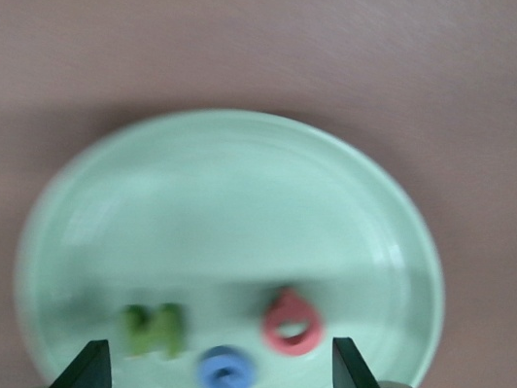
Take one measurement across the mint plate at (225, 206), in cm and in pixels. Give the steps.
Actual span: about 21.4 cm
Opposite edges: (15, 274), (441, 274)
Apparent span = 441 - 15 = 426 px
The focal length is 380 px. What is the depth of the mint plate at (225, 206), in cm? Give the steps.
Depth = focal length * actual span / apparent span = 380 * 21.4 / 426 = 19.1 cm
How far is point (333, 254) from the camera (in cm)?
18.5
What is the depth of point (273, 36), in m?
0.160
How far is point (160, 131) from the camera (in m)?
0.156
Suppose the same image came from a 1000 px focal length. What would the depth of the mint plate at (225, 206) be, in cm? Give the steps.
Depth = focal length * actual span / apparent span = 1000 * 21.4 / 426 = 50.2 cm
